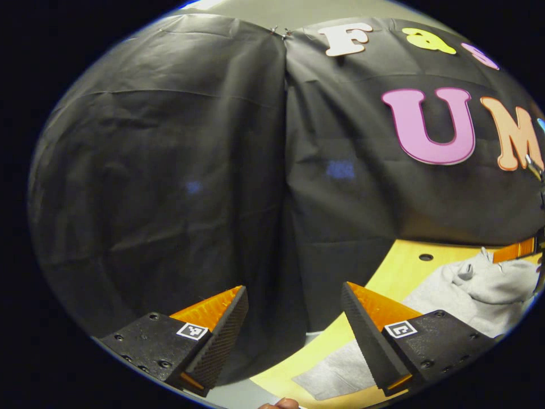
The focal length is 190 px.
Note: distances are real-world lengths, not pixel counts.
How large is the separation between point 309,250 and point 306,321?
0.51 meters

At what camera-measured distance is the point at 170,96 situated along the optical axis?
0.30 metres

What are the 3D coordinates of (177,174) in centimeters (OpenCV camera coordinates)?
(-20.1, -7.1, 34.3)

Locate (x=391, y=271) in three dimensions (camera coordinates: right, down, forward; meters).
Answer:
(0.331, 0.217, 0.401)

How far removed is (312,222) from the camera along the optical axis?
68.5 centimetres

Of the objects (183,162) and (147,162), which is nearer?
(147,162)

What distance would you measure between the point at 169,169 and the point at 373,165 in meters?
0.62

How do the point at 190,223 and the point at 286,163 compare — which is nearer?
the point at 190,223

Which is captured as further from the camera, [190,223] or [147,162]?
[190,223]

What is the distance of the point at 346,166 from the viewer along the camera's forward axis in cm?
61.6

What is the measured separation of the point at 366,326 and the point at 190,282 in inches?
15.11

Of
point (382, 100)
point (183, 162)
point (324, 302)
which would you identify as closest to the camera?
point (183, 162)

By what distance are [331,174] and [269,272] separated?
18.09 inches

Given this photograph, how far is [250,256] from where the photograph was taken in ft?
1.63

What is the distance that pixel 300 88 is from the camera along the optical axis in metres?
0.61

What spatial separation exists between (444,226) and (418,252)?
0.502ft

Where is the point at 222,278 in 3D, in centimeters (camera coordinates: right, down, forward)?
(-12.8, 20.4, 40.6)

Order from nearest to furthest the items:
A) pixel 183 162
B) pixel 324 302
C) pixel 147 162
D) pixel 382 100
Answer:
pixel 147 162 < pixel 183 162 < pixel 382 100 < pixel 324 302

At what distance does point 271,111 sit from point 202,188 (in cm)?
39.8

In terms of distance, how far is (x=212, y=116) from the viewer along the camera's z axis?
1.280 ft

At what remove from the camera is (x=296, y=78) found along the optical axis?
1.984ft

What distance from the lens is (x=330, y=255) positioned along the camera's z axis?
67.6 cm

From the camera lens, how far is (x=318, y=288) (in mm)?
725
